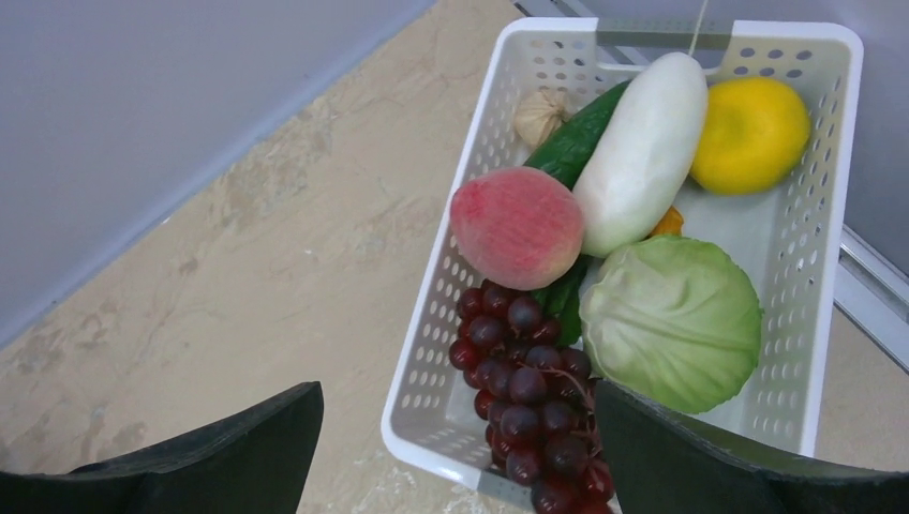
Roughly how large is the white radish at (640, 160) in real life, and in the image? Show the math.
True span ≈ 12.8 cm
Edge pixels: (591, 255), (694, 59)
Span in pixels = sqrt((694 - 591)^2 + (255 - 59)^2) = 221 px
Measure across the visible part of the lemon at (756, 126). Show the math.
True span ≈ 7.0 cm
Edge pixels: (741, 194), (767, 78)
Span in pixels = sqrt((767 - 741)^2 + (194 - 78)^2) = 119 px
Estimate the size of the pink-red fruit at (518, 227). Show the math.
True span ≈ 7.1 cm
Edge pixels: (493, 170), (545, 286)
Span in pixels = sqrt((545 - 493)^2 + (286 - 170)^2) = 127 px
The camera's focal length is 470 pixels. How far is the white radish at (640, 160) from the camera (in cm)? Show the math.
Depth = focal length * true span / span in pixels = 470 * 12.8 / 221 = 27.2 cm
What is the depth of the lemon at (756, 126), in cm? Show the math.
Depth = focal length * true span / span in pixels = 470 * 7.0 / 119 = 27.6 cm
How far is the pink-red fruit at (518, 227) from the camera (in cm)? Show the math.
Depth = focal length * true span / span in pixels = 470 * 7.1 / 127 = 26.3 cm
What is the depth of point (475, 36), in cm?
43.2
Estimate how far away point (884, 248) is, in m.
0.324
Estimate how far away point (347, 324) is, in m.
0.387
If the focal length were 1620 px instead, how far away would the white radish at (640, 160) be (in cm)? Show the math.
Depth = focal length * true span / span in pixels = 1620 * 12.8 / 221 = 93.8 cm
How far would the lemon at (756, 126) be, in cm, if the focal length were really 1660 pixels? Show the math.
Depth = focal length * true span / span in pixels = 1660 * 7.0 / 119 = 97.6 cm
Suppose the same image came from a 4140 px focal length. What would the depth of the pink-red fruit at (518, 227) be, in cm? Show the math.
Depth = focal length * true span / span in pixels = 4140 * 7.1 / 127 = 231.4 cm
